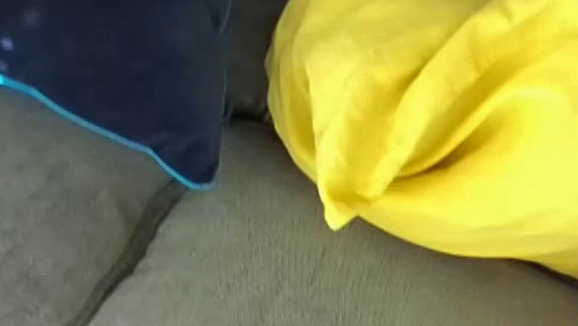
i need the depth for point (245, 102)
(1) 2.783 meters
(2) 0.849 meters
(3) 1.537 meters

2

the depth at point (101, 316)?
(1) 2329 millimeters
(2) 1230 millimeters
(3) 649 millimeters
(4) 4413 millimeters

3

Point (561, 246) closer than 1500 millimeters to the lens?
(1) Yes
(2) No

1

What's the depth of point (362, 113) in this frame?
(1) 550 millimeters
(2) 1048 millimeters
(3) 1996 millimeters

1

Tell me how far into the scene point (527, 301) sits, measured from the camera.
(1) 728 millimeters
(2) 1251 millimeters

1

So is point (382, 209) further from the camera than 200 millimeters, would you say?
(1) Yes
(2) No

1

